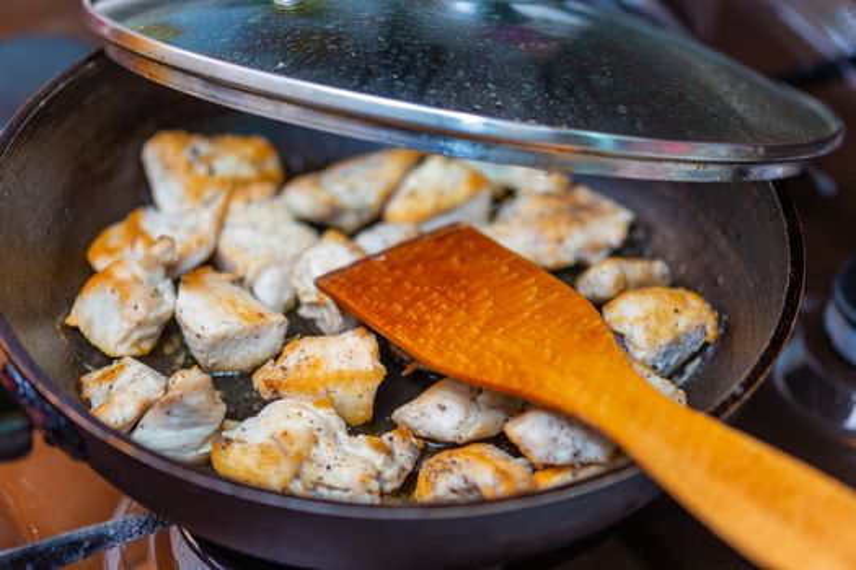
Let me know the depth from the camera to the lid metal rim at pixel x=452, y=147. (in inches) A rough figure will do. The camera is 19 inches from the lid metal rim at pixel x=452, y=147.
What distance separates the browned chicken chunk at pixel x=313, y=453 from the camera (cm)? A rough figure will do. It's roughly 51 centimetres from the lens.
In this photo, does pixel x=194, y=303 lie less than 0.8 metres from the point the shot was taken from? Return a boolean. True
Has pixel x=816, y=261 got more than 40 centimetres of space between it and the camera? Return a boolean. True
